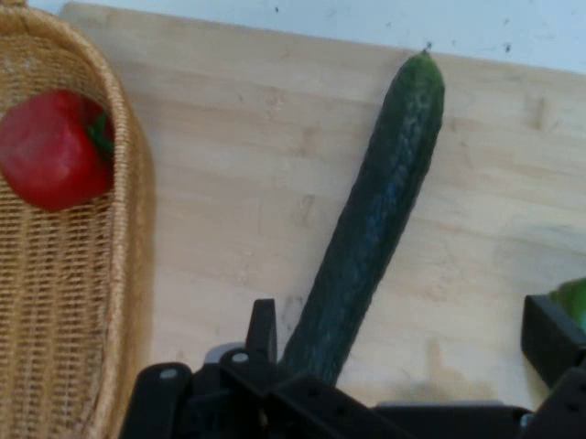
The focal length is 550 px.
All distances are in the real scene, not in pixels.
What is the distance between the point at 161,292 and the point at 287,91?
167mm

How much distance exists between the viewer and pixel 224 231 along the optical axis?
379mm

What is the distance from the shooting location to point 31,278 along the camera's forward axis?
39.0 cm

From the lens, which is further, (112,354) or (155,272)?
(155,272)

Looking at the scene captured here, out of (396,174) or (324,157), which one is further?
(324,157)

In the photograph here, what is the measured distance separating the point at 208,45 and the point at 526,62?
228 millimetres

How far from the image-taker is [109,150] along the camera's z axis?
14.27 inches

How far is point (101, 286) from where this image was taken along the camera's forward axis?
1.234 feet

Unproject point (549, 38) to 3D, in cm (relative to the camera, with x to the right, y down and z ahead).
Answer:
(16.8, -11.8, 36.6)

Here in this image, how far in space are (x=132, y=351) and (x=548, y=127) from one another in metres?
0.292

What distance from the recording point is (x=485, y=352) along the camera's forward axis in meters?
0.324

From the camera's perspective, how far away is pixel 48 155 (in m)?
0.341

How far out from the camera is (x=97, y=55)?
352 mm

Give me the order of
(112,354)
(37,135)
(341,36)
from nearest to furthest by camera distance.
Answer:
(112,354) → (37,135) → (341,36)

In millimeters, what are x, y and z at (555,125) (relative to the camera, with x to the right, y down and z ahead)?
(165, -59, 353)

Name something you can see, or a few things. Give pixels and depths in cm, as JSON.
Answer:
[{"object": "green bell pepper", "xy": [572, 300], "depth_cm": 26.5}, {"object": "wicker basket", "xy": [129, 230], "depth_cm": 31.9}, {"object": "cutting board", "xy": [230, 183], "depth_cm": 38.9}, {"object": "cucumber", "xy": [375, 220], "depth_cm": 32.4}, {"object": "red fruit", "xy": [54, 149], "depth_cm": 34.1}]

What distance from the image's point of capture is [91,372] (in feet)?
1.179

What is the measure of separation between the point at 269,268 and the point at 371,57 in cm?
16.7
